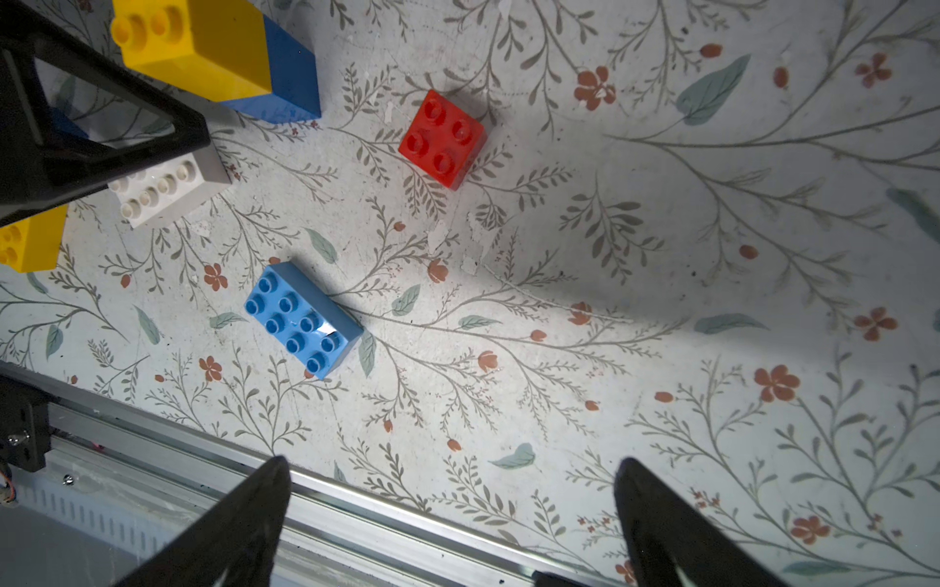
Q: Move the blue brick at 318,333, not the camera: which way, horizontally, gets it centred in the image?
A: Right
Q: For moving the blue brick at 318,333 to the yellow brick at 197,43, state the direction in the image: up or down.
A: Up
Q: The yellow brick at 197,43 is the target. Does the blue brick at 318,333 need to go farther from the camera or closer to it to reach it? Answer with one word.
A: Closer
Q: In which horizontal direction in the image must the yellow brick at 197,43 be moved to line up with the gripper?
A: Right
